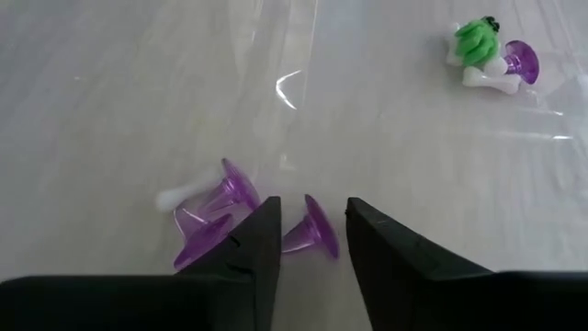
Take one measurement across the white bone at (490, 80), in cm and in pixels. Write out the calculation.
Actual size ≈ 2.5 cm
Opposite edges: (463, 76), (518, 85)
Apparent size = √((518 − 463)² + (85 − 76)²) = 56 px
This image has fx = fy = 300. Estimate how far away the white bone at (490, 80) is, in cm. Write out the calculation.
Distance = focal length × actual size / apparent size = 300 × 2.5 / 56 = 13.4 cm
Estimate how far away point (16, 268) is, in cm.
9.8
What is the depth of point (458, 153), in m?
0.124
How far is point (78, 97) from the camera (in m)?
0.126
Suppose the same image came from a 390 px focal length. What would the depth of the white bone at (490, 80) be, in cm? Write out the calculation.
Distance = focal length × actual size / apparent size = 390 × 2.5 / 56 = 17.4 cm
